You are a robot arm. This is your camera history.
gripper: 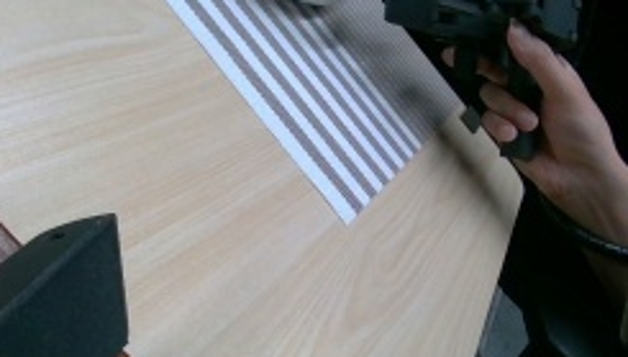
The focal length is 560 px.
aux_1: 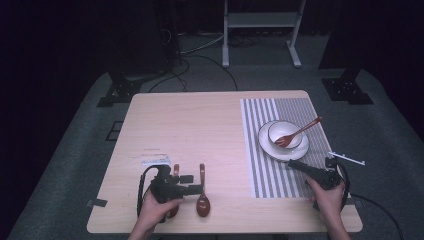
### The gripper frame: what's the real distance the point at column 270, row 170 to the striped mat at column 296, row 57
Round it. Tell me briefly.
11 cm or so.

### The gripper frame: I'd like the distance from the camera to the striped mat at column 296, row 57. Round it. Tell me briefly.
Estimated at 35 cm.

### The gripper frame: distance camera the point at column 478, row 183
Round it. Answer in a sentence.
The point at column 478, row 183 sits about 44 cm away.

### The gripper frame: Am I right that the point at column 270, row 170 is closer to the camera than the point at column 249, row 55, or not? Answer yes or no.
Yes.

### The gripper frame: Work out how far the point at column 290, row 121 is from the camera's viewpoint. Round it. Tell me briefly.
About 30 cm from the camera.

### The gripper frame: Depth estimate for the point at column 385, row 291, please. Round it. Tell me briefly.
Roughly 27 cm.

